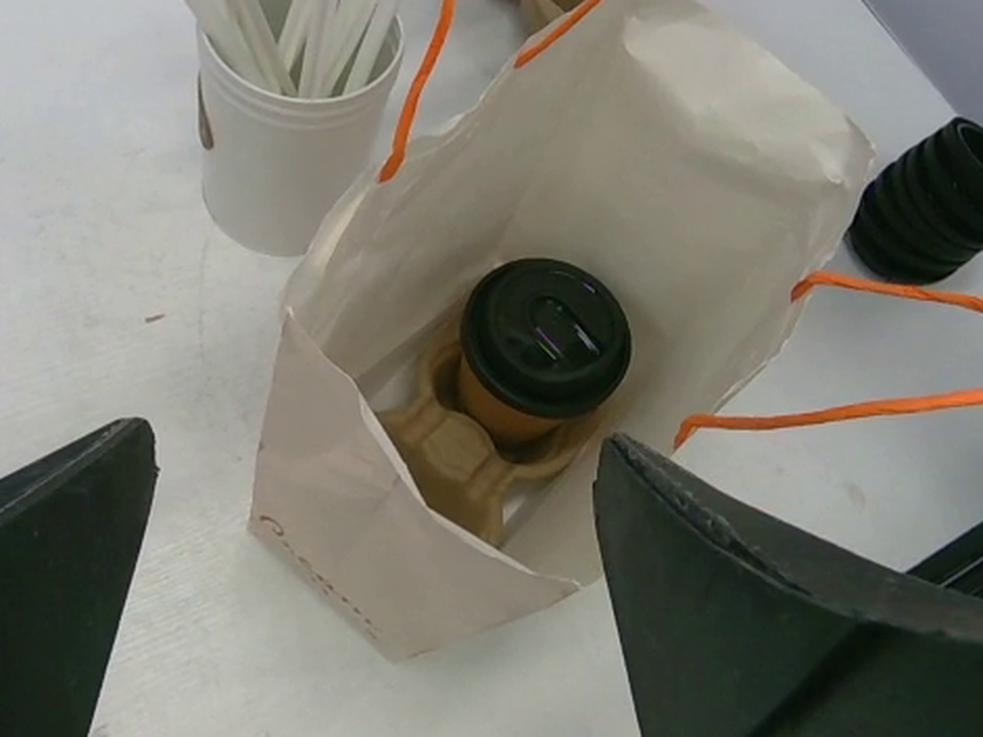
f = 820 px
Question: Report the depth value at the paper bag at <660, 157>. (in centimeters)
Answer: 35.9

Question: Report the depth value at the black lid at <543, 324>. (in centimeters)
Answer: 41.4

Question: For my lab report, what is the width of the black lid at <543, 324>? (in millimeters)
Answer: 87

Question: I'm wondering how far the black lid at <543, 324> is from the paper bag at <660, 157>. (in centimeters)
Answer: 9.9

